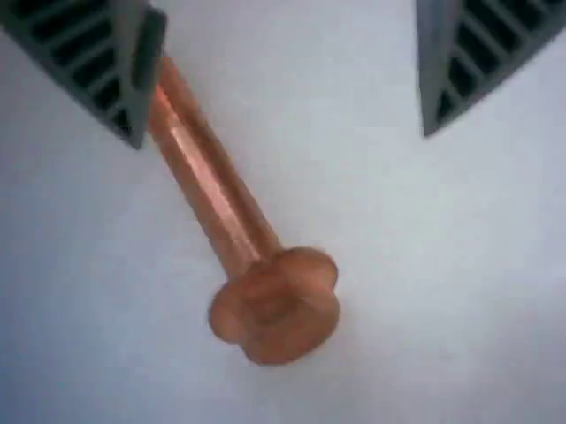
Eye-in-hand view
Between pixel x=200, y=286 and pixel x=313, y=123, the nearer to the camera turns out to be pixel x=313, y=123.
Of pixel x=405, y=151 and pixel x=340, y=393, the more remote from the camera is pixel x=340, y=393.
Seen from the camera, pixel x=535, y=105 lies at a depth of 0.132 m.
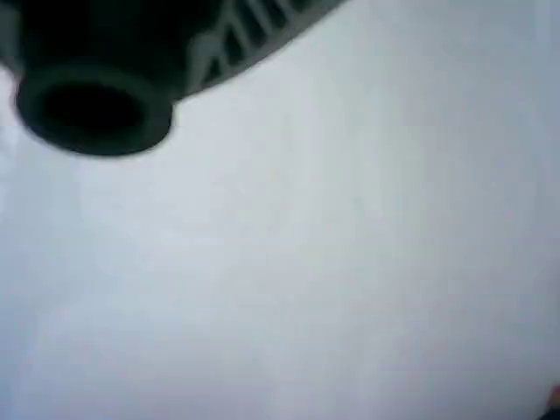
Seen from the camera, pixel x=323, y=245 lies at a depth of 0.227 m.
